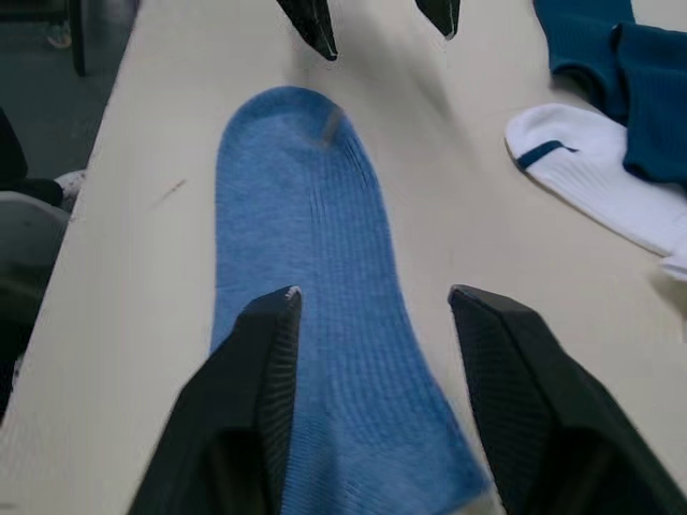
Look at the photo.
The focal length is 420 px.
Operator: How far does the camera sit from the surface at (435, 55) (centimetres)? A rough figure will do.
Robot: It's roughly 28 centimetres from the lens.
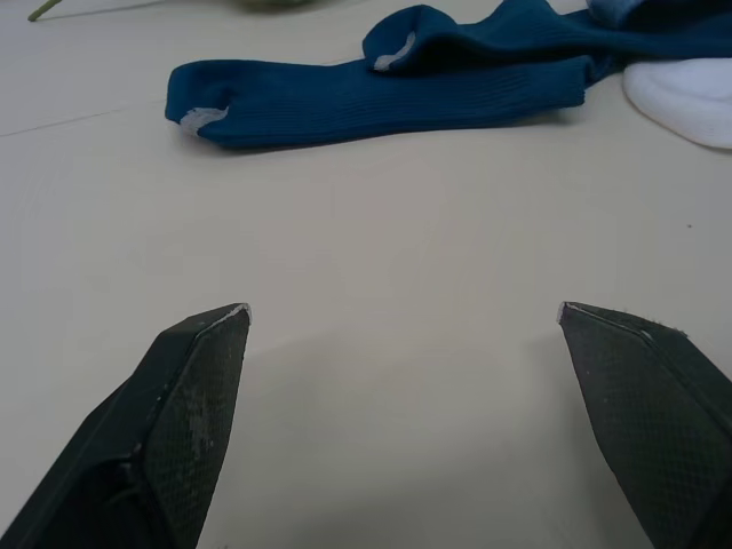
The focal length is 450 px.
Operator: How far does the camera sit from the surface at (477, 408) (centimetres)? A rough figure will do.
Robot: It's roughly 10 centimetres from the lens.
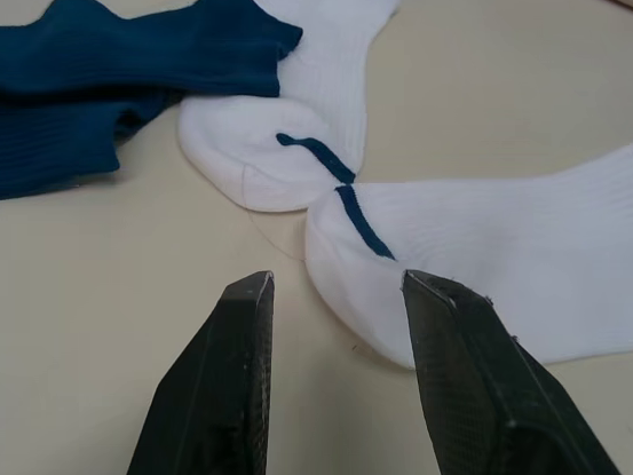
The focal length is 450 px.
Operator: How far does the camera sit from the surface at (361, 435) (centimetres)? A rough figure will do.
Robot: It's roughly 12 centimetres from the lens.
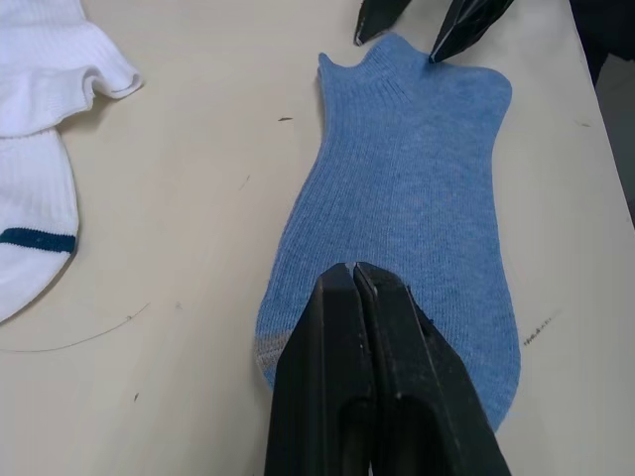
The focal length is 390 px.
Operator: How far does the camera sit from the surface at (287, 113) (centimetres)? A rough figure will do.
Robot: It's roughly 21 centimetres from the lens.
